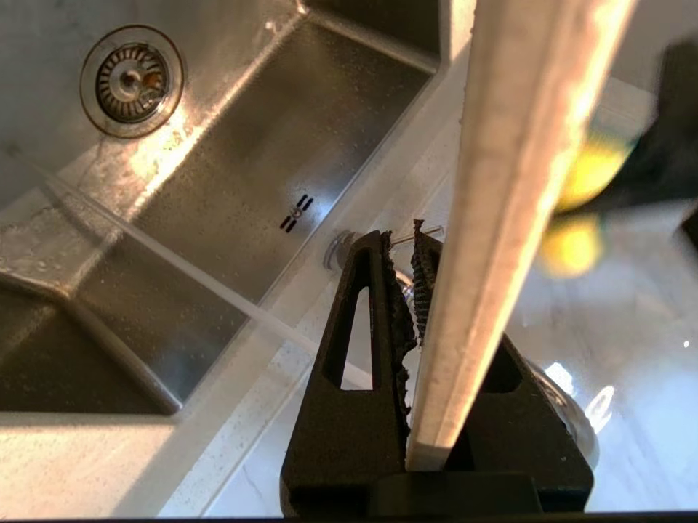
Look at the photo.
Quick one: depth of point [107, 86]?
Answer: 466 millimetres.
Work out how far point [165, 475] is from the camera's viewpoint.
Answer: Roughly 517 millimetres from the viewpoint.
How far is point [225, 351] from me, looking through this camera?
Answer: Approximately 514 millimetres.
